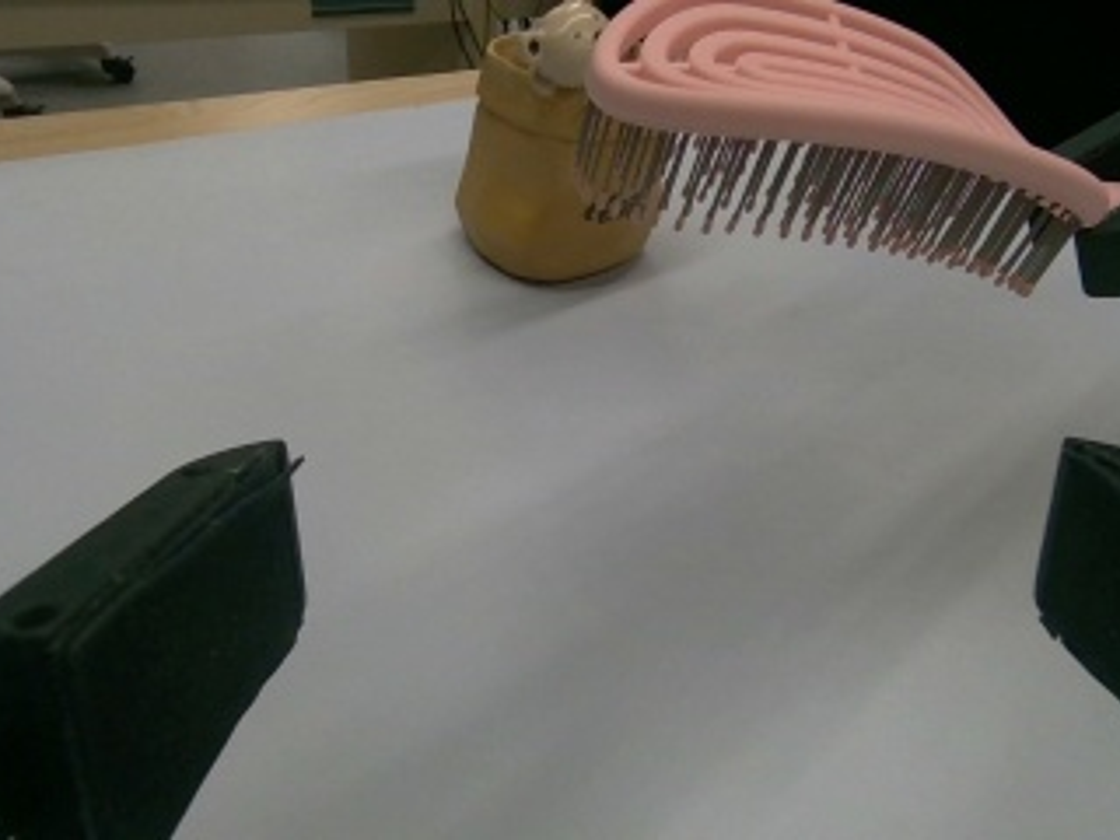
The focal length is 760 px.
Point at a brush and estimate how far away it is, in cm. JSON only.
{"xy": [785, 117], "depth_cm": 14.1}
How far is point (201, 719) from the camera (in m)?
0.07
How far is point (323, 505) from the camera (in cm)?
20.8
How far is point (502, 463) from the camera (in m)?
0.23
